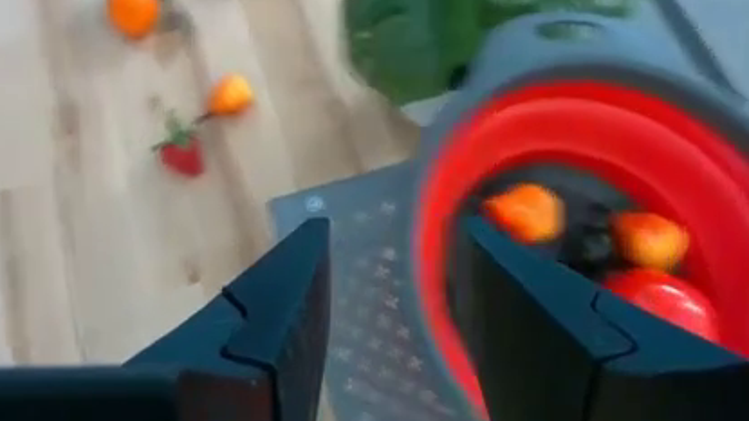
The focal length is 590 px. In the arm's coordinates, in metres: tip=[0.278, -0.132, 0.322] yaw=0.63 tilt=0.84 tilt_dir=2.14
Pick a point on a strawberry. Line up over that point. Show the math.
Strawberry: at (181, 154)
Where the gripper would land: (342, 373)
Offset right in the picture ≈ -0.116 m
Offset up in the picture ≈ 0.166 m
Picture right, in the arm's axes = (cos(yaw), sin(yaw)) = (cos(0.63), sin(0.63)) = (0.808, 0.589)
Picture up, in the arm's axes = (-sin(yaw), cos(yaw)) = (-0.589, 0.808)
Move = offset right * picture right + offset up * picture up = -0.116 * (0.808, 0.589) + 0.166 * (-0.589, 0.808) = (-0.192, 0.066) m
New position = tip + move = (0.278, -0.132) + (-0.192, 0.066) = (0.086, -0.066) m
Length of the move = sqrt((-0.192)^2 + 0.066^2) = 0.203 m
Lined up before the move (within 0.02 m)? 0.203 >= 0.02, so no
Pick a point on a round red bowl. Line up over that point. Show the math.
Round red bowl: at (598, 125)
Where the gripper would land: (342, 373)
Offset right in the picture ≈ 0.130 m
Offset up in the picture ≈ 0.117 m
Picture right, in the arm's axes = (cos(yaw), sin(yaw)) = (cos(0.63), sin(0.63)) = (0.808, 0.589)
Picture up, in the arm's axes = (-sin(yaw), cos(yaw)) = (-0.589, 0.808)
Move = offset right * picture right + offset up * picture up = 0.130 * (0.808, 0.589) + 0.117 * (-0.589, 0.808) = (0.036, 0.171) m
New position = tip + move = (0.278, -0.132) + (0.036, 0.171) = (0.314, 0.039) m
Length of the move = sqrt(0.036^2 + 0.171^2) = 0.175 m
Lined up before the move (within 0.02 m)? 0.175 >= 0.02, so no
